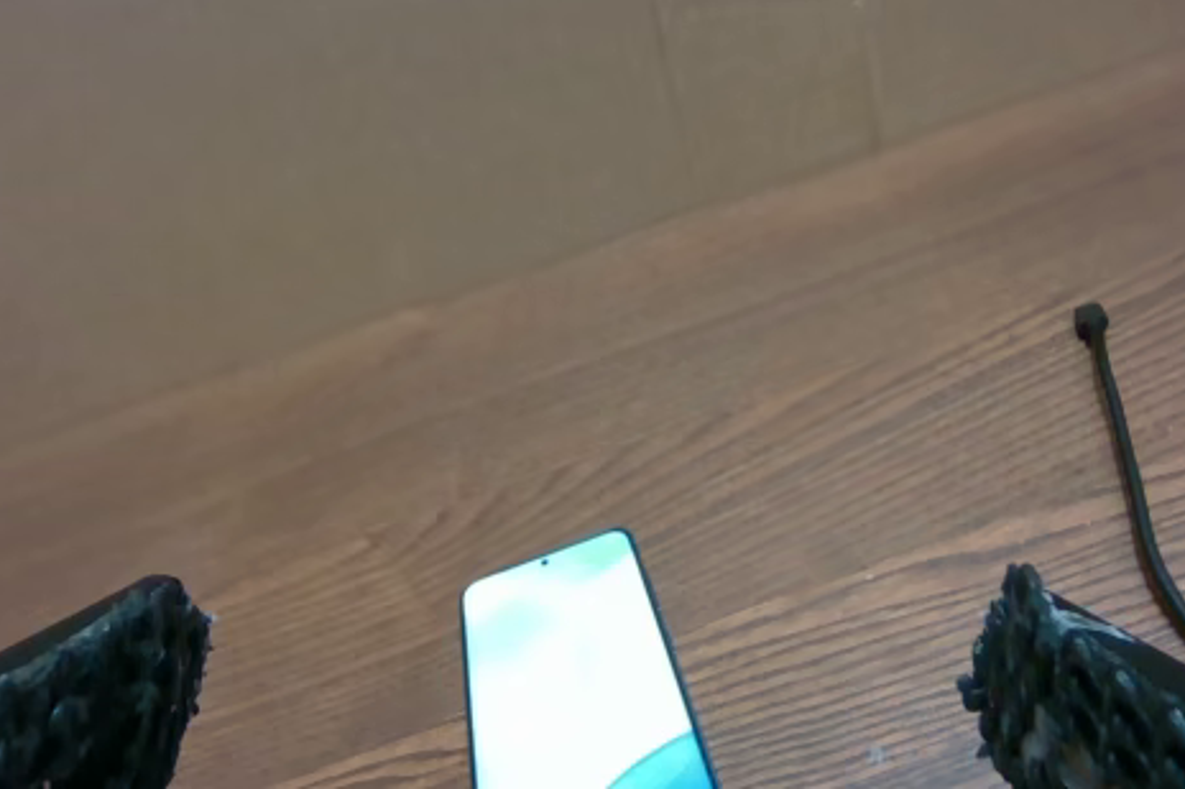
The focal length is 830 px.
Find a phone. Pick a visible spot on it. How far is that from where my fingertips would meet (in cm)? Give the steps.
Where the fingertips would meet: pixel (594, 624), depth ≈ 9.5 cm
Phone: pixel (575, 685), depth ≈ 28.8 cm
Forward = object depth - fingertip depth = 28.8 - 9.5 = 19.3 cm
Right of the fingertips ≈ -0.8 cm
Down from the fingertips ≈ 9.0 cm
Straight-line distance = sqrt(forward^2 + right^2 + down^2) = sqrt(19.3^2 + (-0.8)^2 + 9.0^2) = 21.3 cm
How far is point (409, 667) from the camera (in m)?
0.33
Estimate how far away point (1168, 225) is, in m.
0.44
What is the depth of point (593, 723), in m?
0.27
